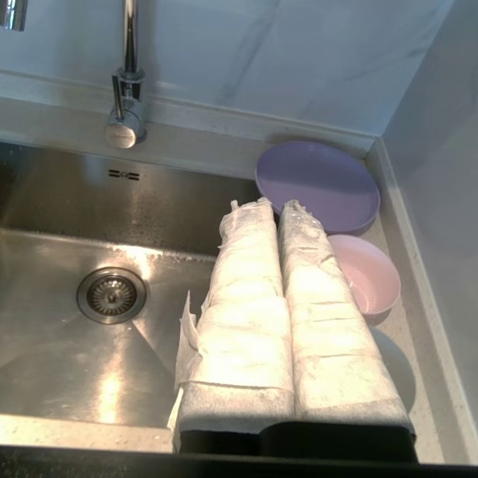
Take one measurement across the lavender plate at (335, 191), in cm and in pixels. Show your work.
True size ~ 21.5 cm
Edge pixels: (257, 163), (379, 207)
Size in pixels = sqrt((379 - 257)**2 + (207 - 163)**2) = 130 px
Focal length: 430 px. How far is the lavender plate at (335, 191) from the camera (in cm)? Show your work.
Depth = focal length * true size / size in pixels = 430 * 21.5 / 130 = 71.1 cm
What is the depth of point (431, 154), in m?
0.628
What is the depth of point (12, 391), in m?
0.647
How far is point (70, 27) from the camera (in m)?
0.652
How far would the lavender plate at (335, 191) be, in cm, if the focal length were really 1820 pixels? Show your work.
Depth = focal length * true size / size in pixels = 1820 * 21.5 / 130 = 301.0 cm
